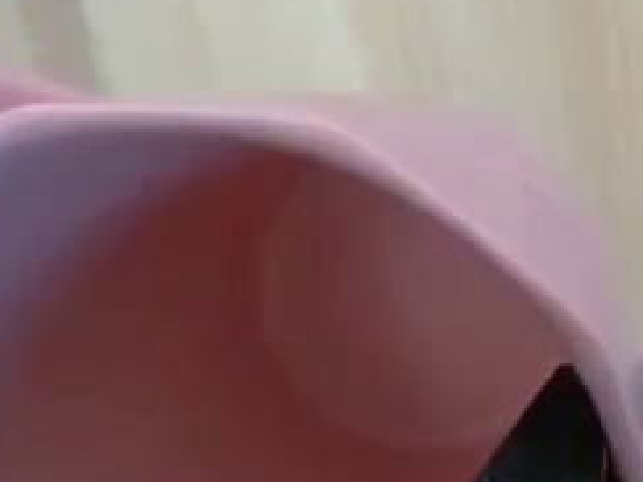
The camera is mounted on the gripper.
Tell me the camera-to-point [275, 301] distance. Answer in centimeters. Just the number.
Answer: 16.4
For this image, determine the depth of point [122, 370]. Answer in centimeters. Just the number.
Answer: 14.3
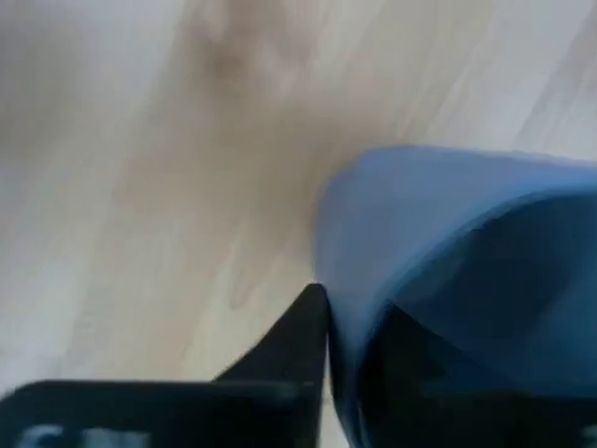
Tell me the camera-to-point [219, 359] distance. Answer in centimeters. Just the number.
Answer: 18.7
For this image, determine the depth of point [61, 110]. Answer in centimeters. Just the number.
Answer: 13.8
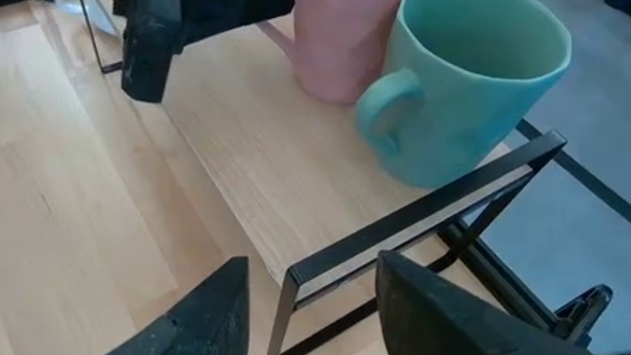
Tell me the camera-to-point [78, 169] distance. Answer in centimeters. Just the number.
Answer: 44.0
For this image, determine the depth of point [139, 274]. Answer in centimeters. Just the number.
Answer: 38.4
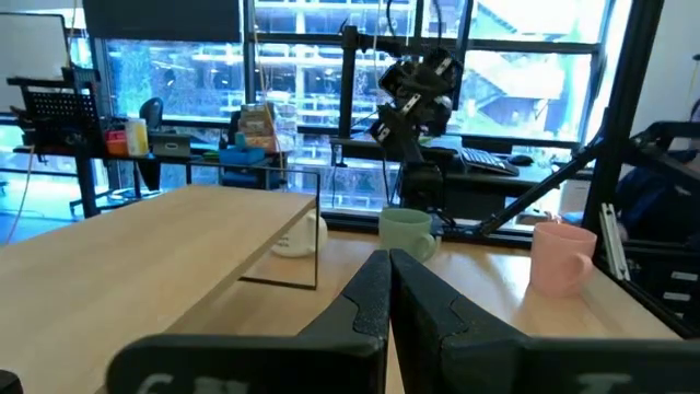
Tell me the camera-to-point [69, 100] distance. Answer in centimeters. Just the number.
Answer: 204.6
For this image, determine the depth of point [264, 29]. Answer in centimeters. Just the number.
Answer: 315.4
